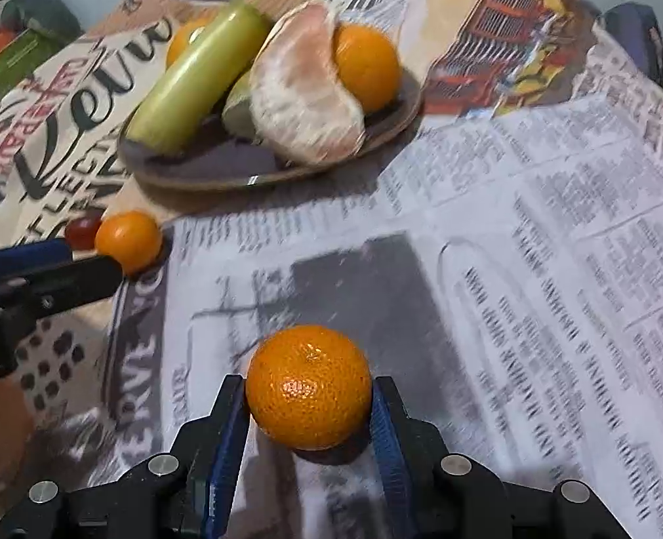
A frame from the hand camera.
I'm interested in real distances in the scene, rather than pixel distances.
distance from the spot at pixel (468, 160) to the spot at pixel (273, 54) is roughly 11.0 centimeters
distance from the spot at pixel (277, 337) to the spot at pixel (616, 244) is roughly 15.5 centimeters
distance from the spot at pixel (36, 42) to the spot at pixel (303, 211) is roughly 162.7 centimeters
